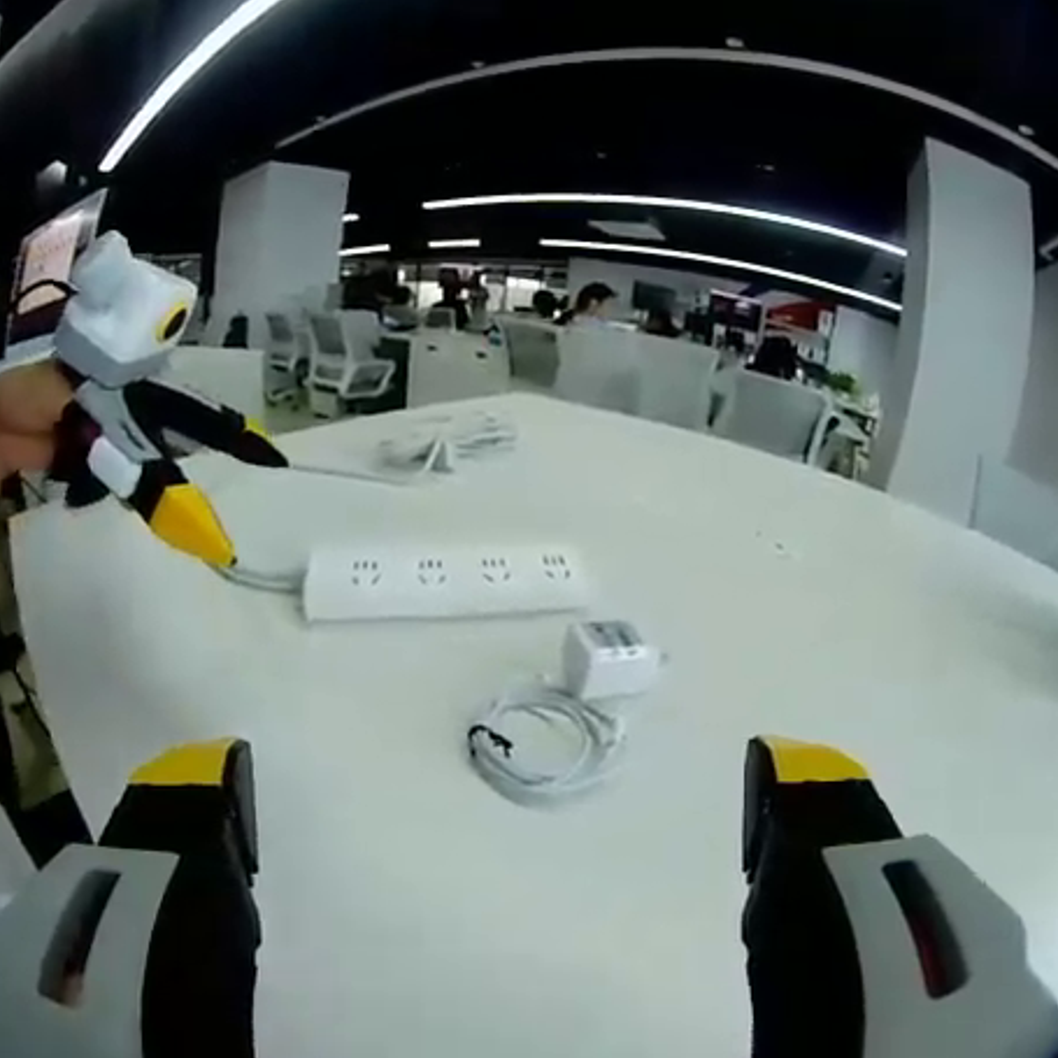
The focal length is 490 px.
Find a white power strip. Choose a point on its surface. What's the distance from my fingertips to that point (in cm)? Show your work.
Where the fingertips would meet: at (540, 738), depth ≈ 12.8 cm
White power strip: at (482, 580), depth ≈ 33.6 cm
Ahead = object depth - fingertip depth = 33.6 - 12.8 = 20.8 cm
Right of the fingertips ≈ -2.3 cm
Down from the fingertips ≈ -2.6 cm
Distance = sqrt(ahead^2 + right^2 + down^2) = sqrt(20.8^2 + (-2.3)^2 + (-2.6)^2) = 21.1 cm
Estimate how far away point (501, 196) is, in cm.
417.6
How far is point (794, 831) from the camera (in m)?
0.07
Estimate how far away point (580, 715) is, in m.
0.26
